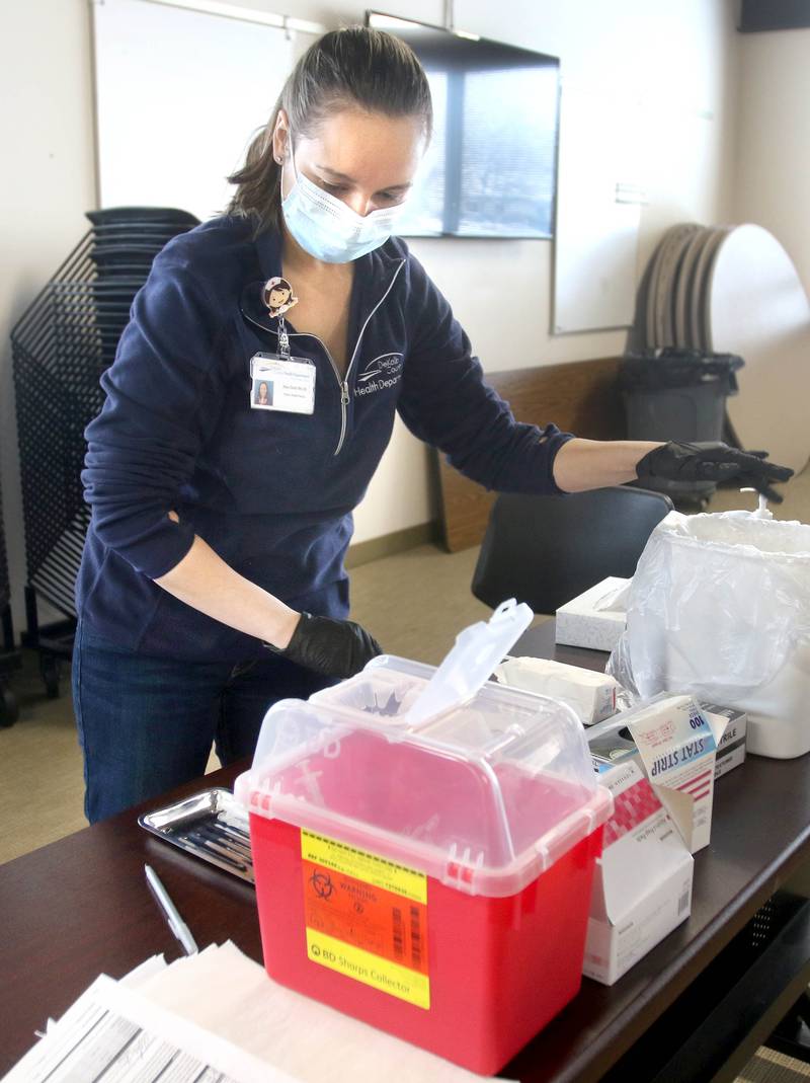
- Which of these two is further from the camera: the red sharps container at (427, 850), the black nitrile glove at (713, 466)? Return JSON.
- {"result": "black nitrile glove"}
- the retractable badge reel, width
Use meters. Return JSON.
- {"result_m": 0.07}
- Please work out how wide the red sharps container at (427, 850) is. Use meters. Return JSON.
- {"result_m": 0.28}
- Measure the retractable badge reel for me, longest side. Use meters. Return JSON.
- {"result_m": 0.15}
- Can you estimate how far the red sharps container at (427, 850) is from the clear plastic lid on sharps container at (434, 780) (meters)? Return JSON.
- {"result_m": 0.06}
